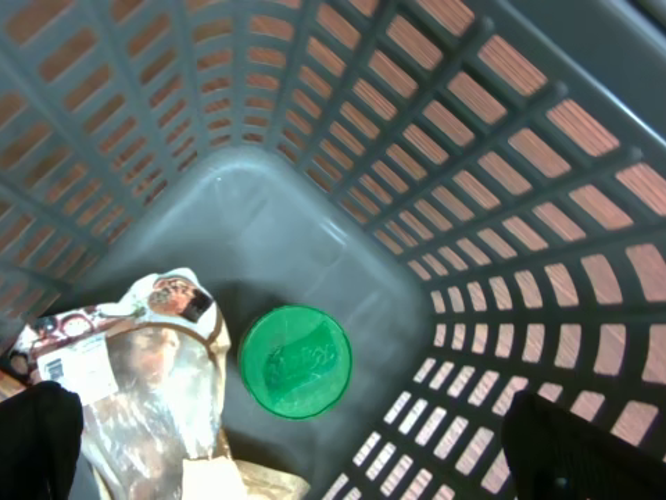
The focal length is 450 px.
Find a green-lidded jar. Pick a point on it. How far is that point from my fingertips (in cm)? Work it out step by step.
Where the fingertips would meet: at (283, 411), depth ≈ 9.5 cm
Green-lidded jar: at (296, 360), depth ≈ 26.1 cm
Ahead = object depth − fingertip depth = 26.1 − 9.5 = 16.6 cm
Right of the fingertips ≈ 0.6 cm
Down from the fingertips ≈ 2.9 cm
Straight-line distance = √(ahead² + right² + down²) = √(16.6² + 0.6² + 2.9²) = 16.9 cm
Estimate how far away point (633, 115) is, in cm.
15.2
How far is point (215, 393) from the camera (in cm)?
27.7
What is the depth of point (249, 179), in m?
0.362
